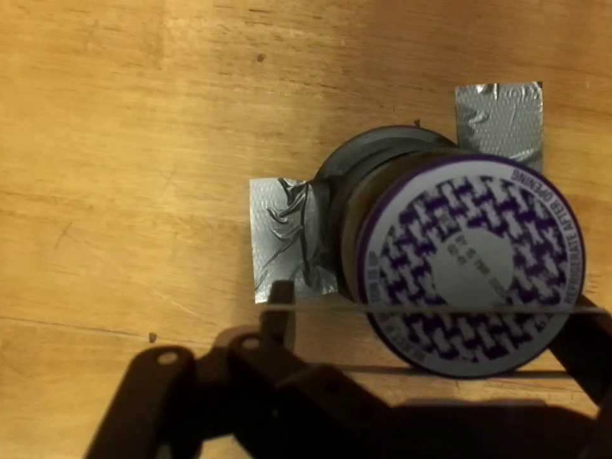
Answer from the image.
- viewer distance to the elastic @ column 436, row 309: 0.13 metres
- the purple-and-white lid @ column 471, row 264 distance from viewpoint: 0.13 metres
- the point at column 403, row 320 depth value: 0.13 metres
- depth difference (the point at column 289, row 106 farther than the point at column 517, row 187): 0.13 metres
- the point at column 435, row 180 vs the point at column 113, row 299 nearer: The point at column 435, row 180
